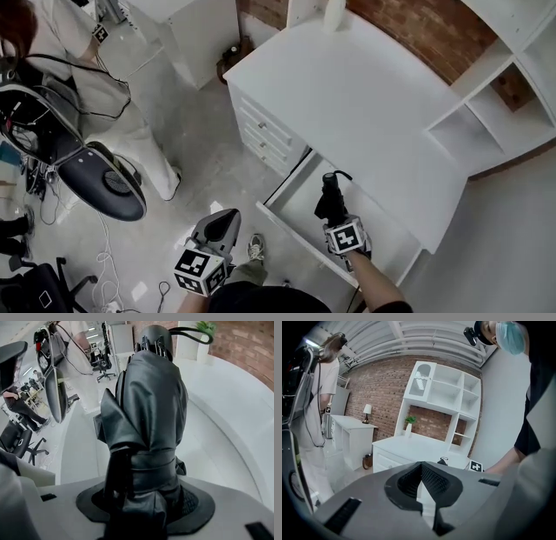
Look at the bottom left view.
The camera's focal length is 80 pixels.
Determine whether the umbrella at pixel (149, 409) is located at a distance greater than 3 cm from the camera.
Yes.
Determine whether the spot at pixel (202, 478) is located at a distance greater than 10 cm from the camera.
Yes.
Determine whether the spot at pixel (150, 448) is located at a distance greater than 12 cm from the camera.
No.
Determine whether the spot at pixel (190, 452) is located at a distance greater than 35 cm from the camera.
No.
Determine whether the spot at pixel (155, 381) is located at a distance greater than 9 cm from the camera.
No.
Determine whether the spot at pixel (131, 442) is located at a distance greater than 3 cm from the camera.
Yes.
